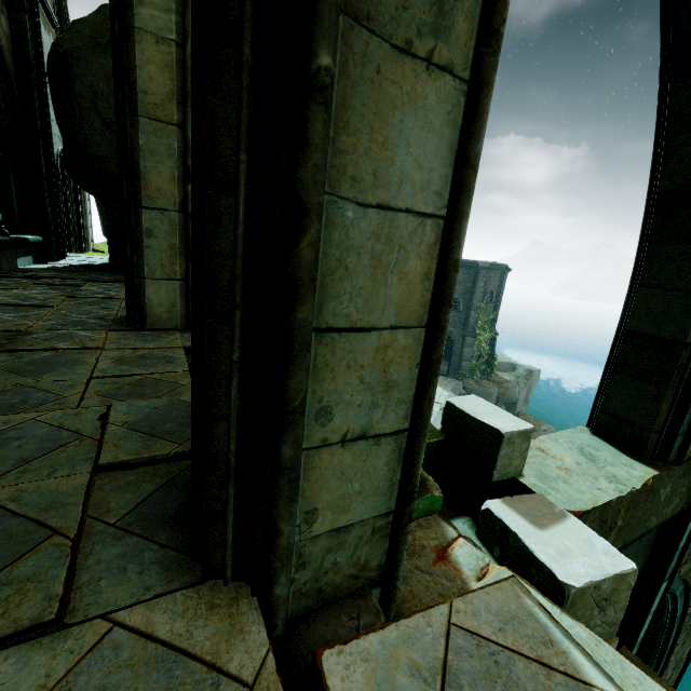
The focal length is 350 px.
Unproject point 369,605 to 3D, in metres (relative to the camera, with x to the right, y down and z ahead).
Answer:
(0.10, 1.02, 1.36)

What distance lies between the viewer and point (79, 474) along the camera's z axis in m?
1.68

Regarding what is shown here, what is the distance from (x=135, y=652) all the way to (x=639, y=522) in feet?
13.3

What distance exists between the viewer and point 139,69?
12.5 ft

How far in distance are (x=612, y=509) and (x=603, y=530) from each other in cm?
20

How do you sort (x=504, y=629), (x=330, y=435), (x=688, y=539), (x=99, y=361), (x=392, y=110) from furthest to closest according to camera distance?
(x=688, y=539) > (x=99, y=361) > (x=504, y=629) > (x=330, y=435) > (x=392, y=110)

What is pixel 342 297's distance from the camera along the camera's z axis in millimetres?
1004

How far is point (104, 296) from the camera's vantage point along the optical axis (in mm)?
6266

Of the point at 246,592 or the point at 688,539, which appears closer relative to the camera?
the point at 246,592

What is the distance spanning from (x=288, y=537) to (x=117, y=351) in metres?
3.46

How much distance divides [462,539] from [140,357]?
3356 millimetres

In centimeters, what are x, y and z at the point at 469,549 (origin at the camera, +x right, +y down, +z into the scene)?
(70, 116, 197)

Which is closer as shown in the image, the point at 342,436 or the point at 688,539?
the point at 342,436

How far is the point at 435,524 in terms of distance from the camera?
2.12 m

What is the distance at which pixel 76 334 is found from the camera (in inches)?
157

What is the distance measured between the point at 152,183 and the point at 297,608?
15.2ft

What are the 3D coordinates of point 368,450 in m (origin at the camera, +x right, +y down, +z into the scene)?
(0.08, 0.37, 1.22)

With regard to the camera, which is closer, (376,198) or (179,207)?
(376,198)

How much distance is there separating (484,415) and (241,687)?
88.2 inches

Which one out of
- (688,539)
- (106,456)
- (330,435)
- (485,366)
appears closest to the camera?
(330,435)

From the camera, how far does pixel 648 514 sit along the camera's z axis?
326cm

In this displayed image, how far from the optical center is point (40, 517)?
4.64ft

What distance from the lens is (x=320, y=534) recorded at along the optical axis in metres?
1.23
